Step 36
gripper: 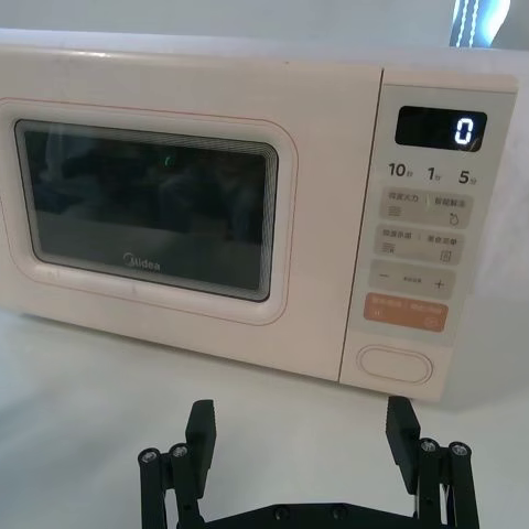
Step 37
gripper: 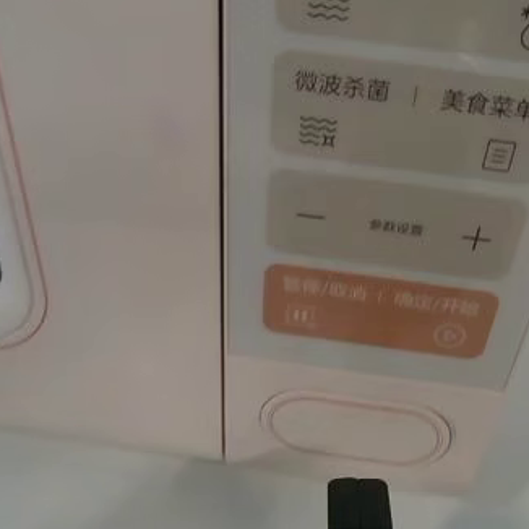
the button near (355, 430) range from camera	19.5cm.
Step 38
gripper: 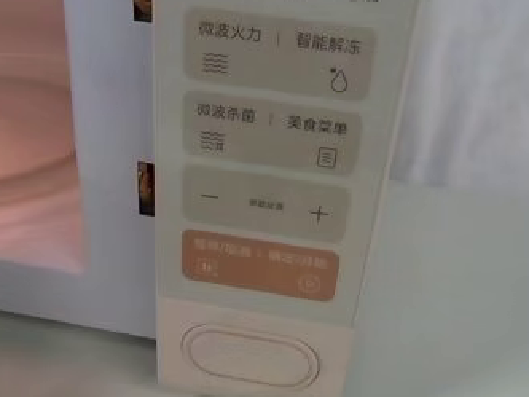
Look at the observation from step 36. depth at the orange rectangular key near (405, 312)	32.2cm.
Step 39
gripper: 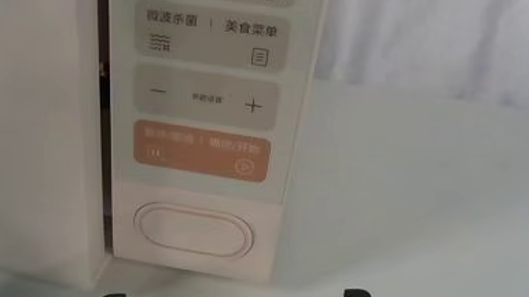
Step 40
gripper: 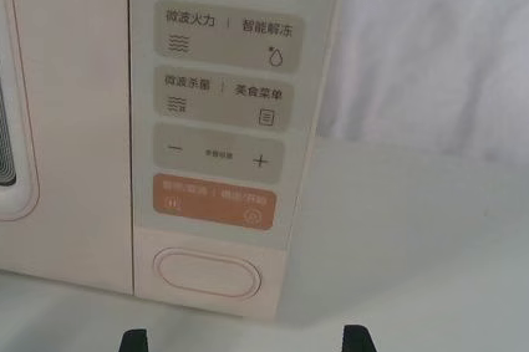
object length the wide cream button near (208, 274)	5.7cm.
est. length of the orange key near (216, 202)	5.9cm.
